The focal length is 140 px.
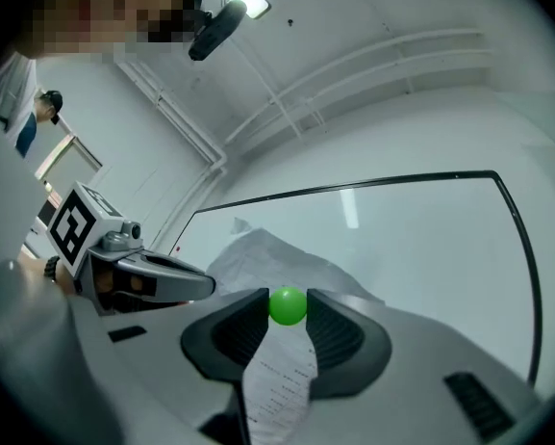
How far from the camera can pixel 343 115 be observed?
143.9 centimetres

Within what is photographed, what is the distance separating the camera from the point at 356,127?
111.6 cm

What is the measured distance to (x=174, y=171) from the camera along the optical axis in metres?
1.670

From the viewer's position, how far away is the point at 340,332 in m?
0.063

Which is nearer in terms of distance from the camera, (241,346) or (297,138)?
(241,346)

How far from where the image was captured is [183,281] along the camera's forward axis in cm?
12.4

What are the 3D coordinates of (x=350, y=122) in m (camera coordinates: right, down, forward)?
(0.752, -1.045, 1.232)

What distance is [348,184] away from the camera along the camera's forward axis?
297 mm

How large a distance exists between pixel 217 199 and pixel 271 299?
2.164m

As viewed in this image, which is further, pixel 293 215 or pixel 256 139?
pixel 256 139

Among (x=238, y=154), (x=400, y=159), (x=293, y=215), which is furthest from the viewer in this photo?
(x=238, y=154)

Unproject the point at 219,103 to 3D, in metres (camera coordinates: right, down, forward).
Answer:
(-1.006, -2.016, 1.985)

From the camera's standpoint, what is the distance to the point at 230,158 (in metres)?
2.241

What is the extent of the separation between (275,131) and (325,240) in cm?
207.7

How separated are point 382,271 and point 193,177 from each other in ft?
7.382

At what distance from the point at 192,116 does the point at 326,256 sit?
8.546 ft

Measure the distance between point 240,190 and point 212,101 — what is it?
1.726 meters

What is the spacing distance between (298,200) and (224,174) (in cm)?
203.3

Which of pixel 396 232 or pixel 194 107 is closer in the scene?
pixel 396 232

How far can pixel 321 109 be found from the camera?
60.13 inches

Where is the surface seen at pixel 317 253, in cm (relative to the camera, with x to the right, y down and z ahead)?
(7.0, 5.5, 24.5)

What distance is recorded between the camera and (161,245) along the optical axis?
4.862 feet

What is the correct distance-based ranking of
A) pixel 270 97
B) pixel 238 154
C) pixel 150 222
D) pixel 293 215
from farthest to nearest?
1. pixel 238 154
2. pixel 270 97
3. pixel 150 222
4. pixel 293 215
